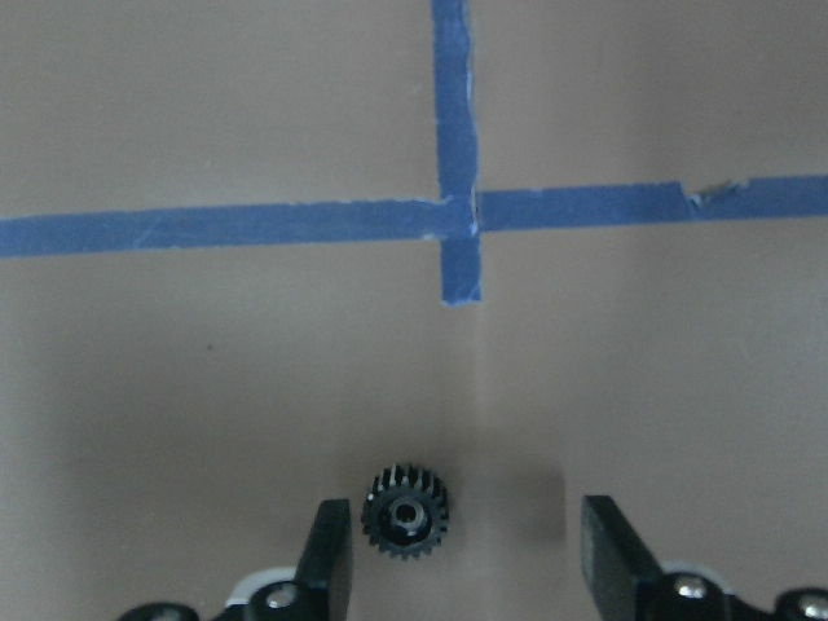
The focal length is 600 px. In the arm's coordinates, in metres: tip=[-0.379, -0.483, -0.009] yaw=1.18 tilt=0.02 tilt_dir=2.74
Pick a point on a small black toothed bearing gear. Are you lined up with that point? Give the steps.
Small black toothed bearing gear: at (404, 514)
Going straight down, the gripper lands at: (464, 528)
Offset right in the image ~ -0.016 m
Offset up in the image ~ 0.007 m
Image right, in the arm's axes = (cos(yaw), sin(yaw)) = (cos(1.18), sin(1.18)) = (0.381, 0.925)
Image up, in the arm's axes = (-sin(yaw), cos(yaw)) = (-0.925, 0.381)
Move = offset right * image right + offset up * image up = -0.016 * (0.381, 0.925) + 0.007 * (-0.925, 0.381) = (-0.013, -0.012) m
Target = tip + move = (-0.379, -0.483) + (-0.013, -0.012) = (-0.392, -0.495) m
Distance to move = sqrt((-0.013)**2 + (-0.012)**2) = 0.018 m
Lined up (within 0.02 m)? 0.018 < 0.02, so yes
